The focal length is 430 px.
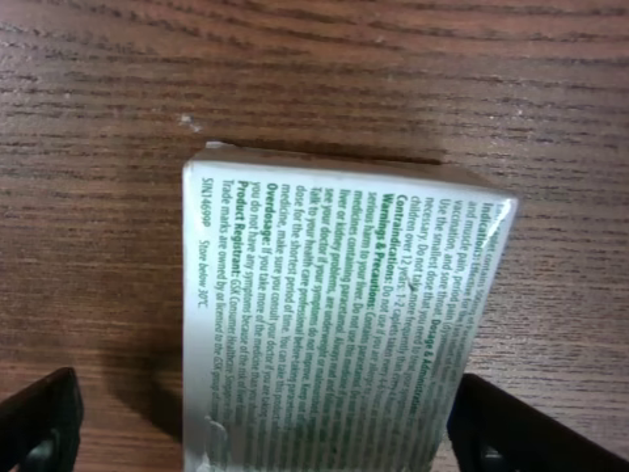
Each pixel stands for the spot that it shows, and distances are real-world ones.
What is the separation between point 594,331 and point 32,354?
138 millimetres

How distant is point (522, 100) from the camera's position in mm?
88

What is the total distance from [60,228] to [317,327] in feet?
0.196

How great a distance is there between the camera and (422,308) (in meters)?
0.069

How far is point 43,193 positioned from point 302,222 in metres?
0.058

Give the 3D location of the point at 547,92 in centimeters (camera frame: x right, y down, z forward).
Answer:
(4.6, -2.8, 8.8)

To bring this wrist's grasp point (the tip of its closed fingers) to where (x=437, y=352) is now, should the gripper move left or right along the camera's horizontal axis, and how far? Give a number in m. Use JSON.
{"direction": "right", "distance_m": 0.029}

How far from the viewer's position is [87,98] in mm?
78

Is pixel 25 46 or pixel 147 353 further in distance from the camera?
pixel 147 353

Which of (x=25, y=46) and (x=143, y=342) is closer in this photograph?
(x=25, y=46)

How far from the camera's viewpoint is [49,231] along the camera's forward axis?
86mm

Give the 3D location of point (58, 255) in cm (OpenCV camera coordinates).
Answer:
(-5.6, 0.4, 8.8)

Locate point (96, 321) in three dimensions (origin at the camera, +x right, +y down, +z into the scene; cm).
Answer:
(-5.1, 2.0, 9.5)

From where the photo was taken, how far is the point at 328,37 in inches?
3.12

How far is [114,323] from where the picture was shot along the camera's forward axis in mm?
95

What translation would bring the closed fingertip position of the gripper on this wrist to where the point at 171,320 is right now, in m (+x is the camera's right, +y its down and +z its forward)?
(-0.024, -0.015, 0.002)

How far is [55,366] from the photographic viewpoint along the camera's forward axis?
0.098 metres

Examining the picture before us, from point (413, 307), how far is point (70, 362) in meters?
0.083

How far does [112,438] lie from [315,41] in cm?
10.8

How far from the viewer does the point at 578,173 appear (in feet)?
0.312

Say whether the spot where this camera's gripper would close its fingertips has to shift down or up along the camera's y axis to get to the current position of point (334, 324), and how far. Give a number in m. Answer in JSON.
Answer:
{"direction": "up", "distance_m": 0.020}

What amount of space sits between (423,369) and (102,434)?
0.284 ft

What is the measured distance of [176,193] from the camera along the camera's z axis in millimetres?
86

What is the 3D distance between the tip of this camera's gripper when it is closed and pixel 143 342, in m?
0.033
